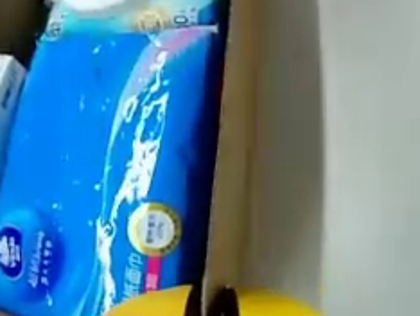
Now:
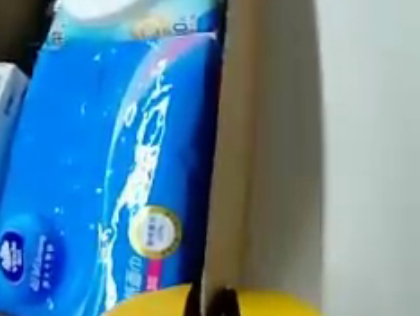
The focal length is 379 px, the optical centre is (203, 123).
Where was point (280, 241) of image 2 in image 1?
[280, 237]
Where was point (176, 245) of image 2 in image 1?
[176, 242]
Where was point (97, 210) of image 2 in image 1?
[96, 207]
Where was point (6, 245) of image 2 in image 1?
[4, 240]
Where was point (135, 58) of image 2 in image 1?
[135, 51]
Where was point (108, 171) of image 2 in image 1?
[107, 167]
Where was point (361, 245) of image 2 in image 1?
[360, 241]
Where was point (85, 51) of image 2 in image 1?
[84, 43]
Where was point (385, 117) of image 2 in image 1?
[386, 113]
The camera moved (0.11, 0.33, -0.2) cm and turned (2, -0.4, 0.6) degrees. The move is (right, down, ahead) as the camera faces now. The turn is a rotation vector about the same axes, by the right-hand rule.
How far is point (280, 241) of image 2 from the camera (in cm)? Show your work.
In image 1: (280, 237)
Lens distortion: too large to triangulate
Estimated depth ≈ 17.2 cm
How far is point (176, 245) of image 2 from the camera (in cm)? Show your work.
In image 1: (176, 242)
Lens distortion: too large to triangulate
Estimated depth ≈ 12.8 cm
